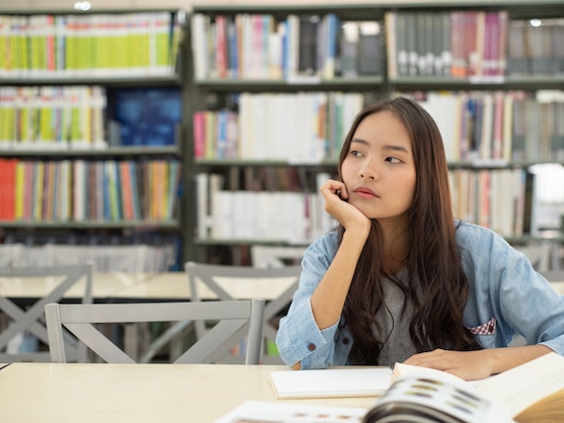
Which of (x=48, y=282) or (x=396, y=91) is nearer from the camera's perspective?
(x=48, y=282)

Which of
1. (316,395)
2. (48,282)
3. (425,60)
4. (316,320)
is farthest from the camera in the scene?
(425,60)

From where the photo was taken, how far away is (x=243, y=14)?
3378mm

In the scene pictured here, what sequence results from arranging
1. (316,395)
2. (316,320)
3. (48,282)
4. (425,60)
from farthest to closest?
(425,60) > (48,282) > (316,320) > (316,395)

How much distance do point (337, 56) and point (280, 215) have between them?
0.88 metres

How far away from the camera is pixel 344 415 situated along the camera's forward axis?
816 mm

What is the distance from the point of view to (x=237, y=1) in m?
4.40

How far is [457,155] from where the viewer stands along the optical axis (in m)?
3.16

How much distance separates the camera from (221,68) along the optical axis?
3.26 m

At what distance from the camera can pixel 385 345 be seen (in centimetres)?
128

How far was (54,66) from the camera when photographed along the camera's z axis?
134 inches

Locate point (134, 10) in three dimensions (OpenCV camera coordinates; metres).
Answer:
(-0.81, -1.09, 3.40)

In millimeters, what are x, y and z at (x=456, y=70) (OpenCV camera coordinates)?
(884, -717, 3175)

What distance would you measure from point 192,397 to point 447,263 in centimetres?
57

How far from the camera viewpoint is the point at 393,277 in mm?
1305

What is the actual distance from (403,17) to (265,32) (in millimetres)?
704

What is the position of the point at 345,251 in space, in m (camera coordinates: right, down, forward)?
(0.12, 0.08, 1.18)

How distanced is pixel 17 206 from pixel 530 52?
2.83m

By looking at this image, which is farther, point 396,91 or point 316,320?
point 396,91

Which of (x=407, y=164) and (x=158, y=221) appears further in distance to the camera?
(x=158, y=221)

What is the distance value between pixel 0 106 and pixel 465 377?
10.3 feet

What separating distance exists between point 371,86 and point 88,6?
2007 mm

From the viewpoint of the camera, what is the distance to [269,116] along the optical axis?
3244mm
